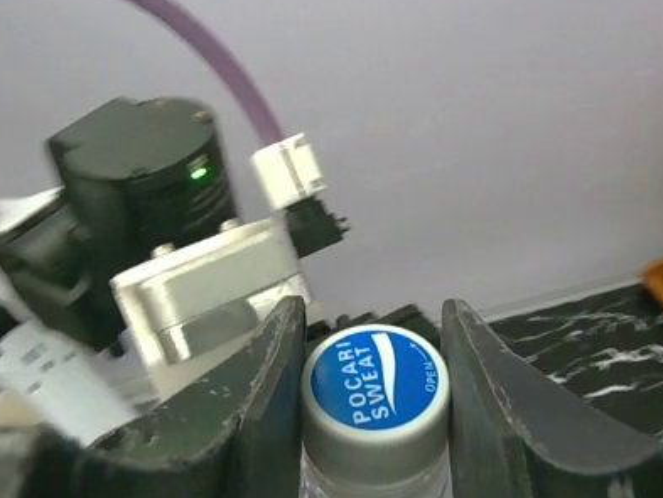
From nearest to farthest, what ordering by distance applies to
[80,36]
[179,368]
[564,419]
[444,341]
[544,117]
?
[564,419] → [444,341] → [179,368] → [80,36] → [544,117]

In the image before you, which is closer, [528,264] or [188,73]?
[188,73]

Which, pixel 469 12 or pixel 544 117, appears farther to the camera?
pixel 544 117

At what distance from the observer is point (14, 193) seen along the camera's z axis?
71.9cm

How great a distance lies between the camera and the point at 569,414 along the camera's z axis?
80 millimetres

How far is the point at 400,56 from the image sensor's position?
68.7 cm

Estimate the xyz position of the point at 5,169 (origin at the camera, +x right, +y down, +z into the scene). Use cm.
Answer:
(-33.4, -8.2, 70.2)

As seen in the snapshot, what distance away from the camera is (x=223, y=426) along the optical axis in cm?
8.1

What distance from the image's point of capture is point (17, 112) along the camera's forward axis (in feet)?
2.194

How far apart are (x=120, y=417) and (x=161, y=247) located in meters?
0.342

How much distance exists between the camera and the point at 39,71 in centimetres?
64.8

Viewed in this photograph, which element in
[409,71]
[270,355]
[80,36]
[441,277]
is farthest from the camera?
[441,277]

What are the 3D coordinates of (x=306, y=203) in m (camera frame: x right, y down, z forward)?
(-0.007, -0.013, 0.193)

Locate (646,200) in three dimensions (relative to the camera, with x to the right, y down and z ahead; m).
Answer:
(0.424, -0.065, 0.853)

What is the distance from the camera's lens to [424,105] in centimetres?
72.4

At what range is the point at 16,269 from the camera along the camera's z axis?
12.69 inches

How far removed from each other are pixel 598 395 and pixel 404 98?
0.401 meters

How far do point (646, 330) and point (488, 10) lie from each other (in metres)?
0.435

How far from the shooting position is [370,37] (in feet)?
2.203

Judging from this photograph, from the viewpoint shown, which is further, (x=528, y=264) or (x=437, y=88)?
(x=528, y=264)

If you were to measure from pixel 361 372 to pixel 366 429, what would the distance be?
1.2 cm

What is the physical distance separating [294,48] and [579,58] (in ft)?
1.048

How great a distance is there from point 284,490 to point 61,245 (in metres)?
0.229
